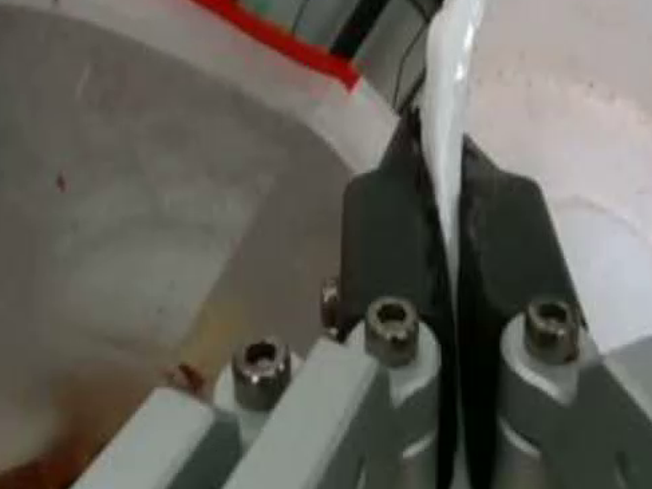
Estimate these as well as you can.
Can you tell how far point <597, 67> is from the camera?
approx. 188 mm
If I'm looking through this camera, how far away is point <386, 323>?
approx. 86 mm
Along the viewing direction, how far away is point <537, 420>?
approx. 80 mm
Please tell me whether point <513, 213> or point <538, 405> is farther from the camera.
point <513, 213>
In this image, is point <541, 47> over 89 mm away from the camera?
yes
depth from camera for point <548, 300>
approx. 83 mm
